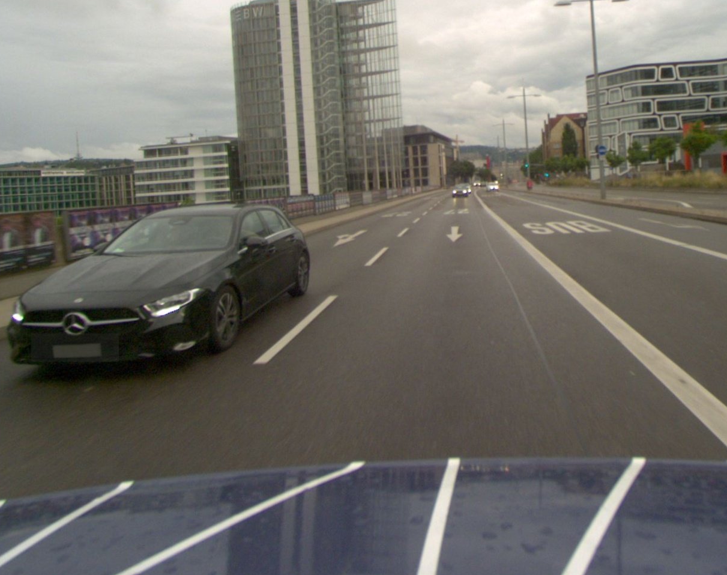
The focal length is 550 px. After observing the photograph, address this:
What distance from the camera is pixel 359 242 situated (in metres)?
16.5

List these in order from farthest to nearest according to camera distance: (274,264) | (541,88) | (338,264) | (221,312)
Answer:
(541,88), (338,264), (274,264), (221,312)

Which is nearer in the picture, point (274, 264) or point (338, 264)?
point (274, 264)

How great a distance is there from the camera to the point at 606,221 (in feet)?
52.7

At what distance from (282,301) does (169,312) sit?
2.46m

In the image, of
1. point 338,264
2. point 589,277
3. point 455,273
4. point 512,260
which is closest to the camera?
point 589,277

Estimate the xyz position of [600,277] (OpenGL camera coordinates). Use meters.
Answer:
(3.59, 0.12, -7.83)

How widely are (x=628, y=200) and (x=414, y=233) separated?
1243 cm

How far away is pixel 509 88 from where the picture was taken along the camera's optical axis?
65.2 meters

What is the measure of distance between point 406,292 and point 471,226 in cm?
848

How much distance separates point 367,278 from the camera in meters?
10.2

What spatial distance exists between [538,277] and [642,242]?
4656 millimetres

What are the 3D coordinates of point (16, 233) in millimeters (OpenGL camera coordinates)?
(-5113, 918, -9292)

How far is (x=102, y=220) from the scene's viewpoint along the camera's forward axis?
36.6 ft

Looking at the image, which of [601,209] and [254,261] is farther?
[601,209]

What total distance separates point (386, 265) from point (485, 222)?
728 centimetres

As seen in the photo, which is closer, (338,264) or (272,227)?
(272,227)

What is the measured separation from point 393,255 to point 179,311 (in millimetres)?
8301

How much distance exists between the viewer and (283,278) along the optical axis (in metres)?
7.71

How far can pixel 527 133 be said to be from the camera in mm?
65883

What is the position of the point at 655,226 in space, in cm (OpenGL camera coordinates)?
(806, 157, -1384)

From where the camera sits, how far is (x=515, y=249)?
1141 centimetres

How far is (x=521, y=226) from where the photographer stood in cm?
1559
